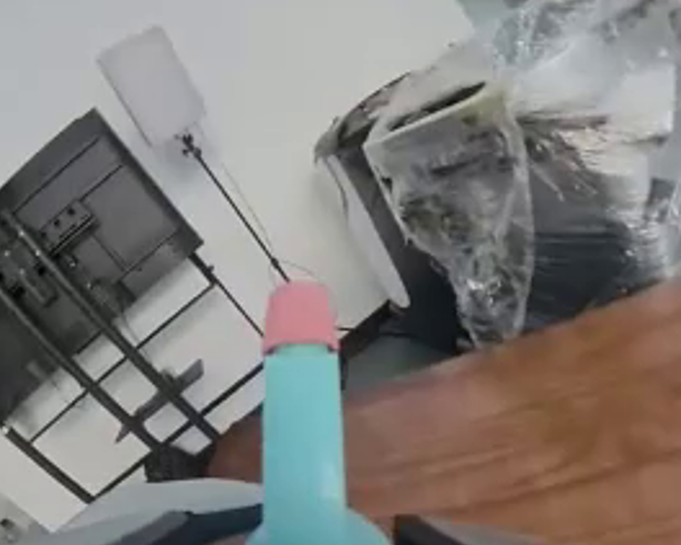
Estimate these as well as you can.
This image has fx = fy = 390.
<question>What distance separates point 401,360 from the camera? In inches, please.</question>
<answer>About 68.6 inches</answer>
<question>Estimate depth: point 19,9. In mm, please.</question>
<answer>About 1227 millimeters</answer>
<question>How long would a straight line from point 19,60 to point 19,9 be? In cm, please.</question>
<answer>About 27.0 centimeters</answer>
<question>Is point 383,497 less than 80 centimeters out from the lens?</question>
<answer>Yes</answer>
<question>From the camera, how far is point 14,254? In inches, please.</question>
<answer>About 43.4 inches</answer>
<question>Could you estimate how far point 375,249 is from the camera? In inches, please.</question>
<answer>About 66.0 inches</answer>
